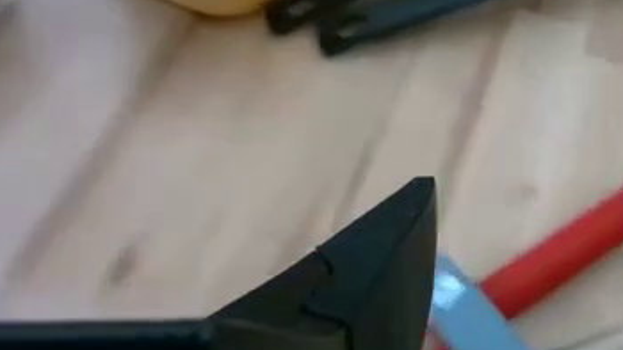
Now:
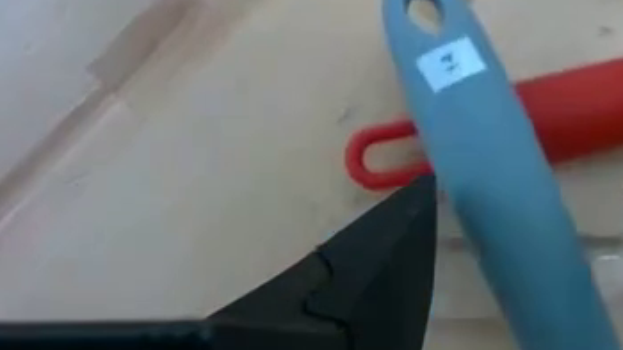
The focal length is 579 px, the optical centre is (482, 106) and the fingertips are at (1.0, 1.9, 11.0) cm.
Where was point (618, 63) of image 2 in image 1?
[530, 251]
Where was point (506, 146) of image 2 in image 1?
[485, 325]
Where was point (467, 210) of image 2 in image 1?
out of view
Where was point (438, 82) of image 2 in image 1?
[442, 301]
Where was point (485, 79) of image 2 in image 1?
[465, 294]
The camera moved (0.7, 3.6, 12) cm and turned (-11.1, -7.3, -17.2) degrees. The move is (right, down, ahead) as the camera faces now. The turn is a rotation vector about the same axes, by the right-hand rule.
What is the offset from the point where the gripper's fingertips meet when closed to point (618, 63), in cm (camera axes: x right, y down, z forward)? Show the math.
Same point in image 1: (530, 251)
Lens distortion: small
Without the rotation = (530, 251) rotated by (11.1, 7.3, 17.2) degrees = (574, 157)
Parallax in y = 157 - 63 = 94 px
Pixels from centre = 157 - 106 = 51 px
Depth = (focal length · move down - pixels from centre · move ahead) / parallax = (579 · 3.6 - 51 · 12) / 94 = (2084.4 - 612) / 94 = 1472.4 / 94 = 15.7 cm
Right of the camera = (x - centre x) · depth / focal length = (618 - 482) · 15.7 / 579 = 3.7 cm
Down from the camera = (y - centre y) · depth / focal length = (63 - 106) · 15.7 / 579 = -1.2 cm
Offset = (right, down, depth) - fingertips = (3.7, -1.2, 15.7) - (1.0, 1.9, 11.0) = (2.7, -3.1, 4.7) cm
Would the fingertips close on that exact spot? no
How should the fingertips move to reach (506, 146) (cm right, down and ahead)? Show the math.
Same point in image 1: (485, 325)
Lens distortion: too large to triangulate
Estimated depth ≈ 12.3 cm
Right of the camera = (x - centre x) · depth / focal length = (506 - 482) · 12.3 / 579 = 0.5 cm
Down from the camera = (y - centre y) · depth / focal length = (146 - 106) · 12.3 / 579 = 0.8 cm
Offset = (right, down, depth) - fingertips = (0.5, 0.8, 12.3) - (1.0, 1.9, 11.0) = (-0.5, -1.1, 1.3) cm
Would the fingertips close on that exact spot? no
